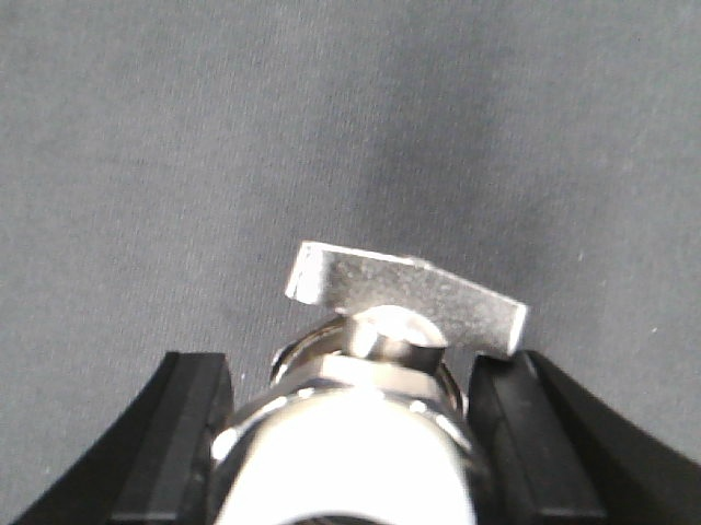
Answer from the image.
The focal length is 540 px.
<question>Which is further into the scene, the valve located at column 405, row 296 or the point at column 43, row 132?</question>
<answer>point at column 43, row 132</answer>
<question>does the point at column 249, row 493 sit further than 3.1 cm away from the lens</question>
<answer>Yes</answer>
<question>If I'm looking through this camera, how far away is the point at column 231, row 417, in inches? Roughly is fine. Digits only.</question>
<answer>4</answer>
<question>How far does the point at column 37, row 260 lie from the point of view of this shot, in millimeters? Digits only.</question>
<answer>295</answer>
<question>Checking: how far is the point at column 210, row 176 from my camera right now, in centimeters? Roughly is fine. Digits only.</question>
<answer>29</answer>
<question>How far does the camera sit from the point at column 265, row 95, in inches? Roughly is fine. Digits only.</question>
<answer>12</answer>
